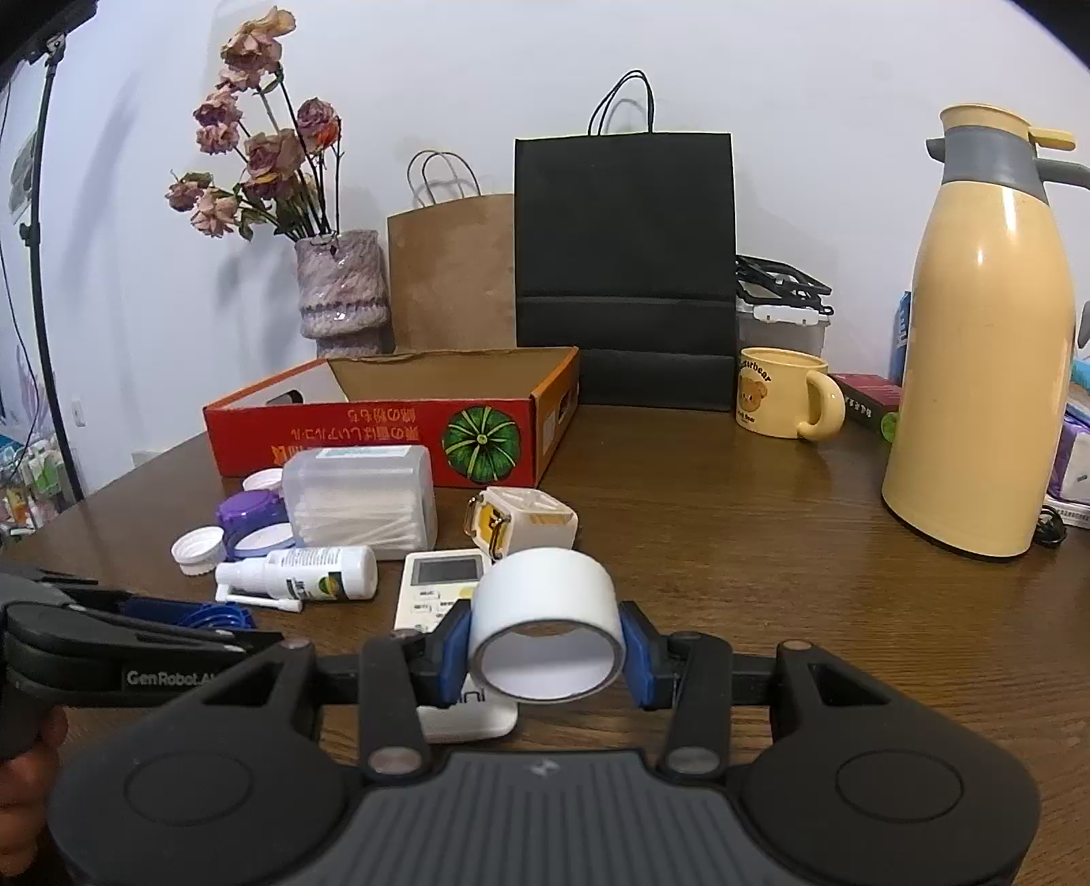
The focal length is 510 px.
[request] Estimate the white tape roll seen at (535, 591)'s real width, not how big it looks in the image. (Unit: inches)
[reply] 1.4 in.
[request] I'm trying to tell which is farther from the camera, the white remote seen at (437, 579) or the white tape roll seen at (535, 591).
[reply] The white remote.
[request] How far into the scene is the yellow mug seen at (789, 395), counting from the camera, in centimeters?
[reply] 45.1 cm.
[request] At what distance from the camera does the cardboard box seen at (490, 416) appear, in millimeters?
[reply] 353 mm.
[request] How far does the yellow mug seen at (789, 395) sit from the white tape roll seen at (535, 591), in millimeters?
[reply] 425 mm.
